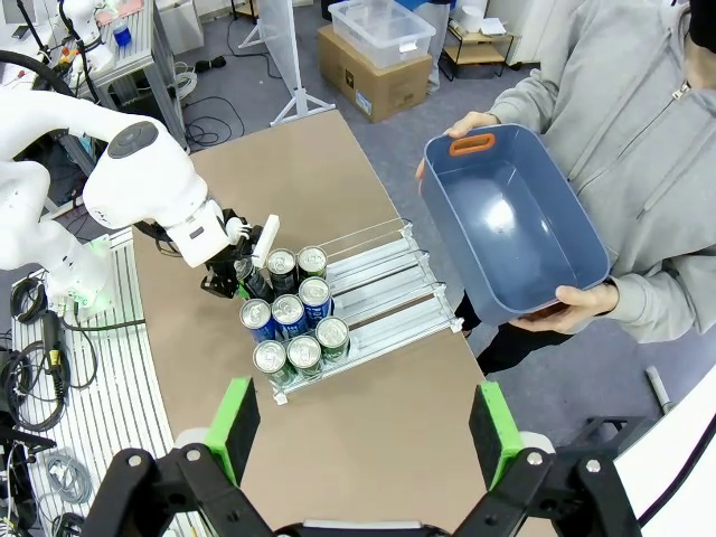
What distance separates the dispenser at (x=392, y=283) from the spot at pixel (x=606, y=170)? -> Just about 45.8 cm.
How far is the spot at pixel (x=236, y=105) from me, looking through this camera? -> The depth is 223.9 cm.
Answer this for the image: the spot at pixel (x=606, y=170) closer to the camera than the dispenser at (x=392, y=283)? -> Yes.
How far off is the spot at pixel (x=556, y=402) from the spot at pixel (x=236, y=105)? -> approx 236.9 cm
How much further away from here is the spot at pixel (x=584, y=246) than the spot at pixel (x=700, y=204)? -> Estimated 16.8 cm.
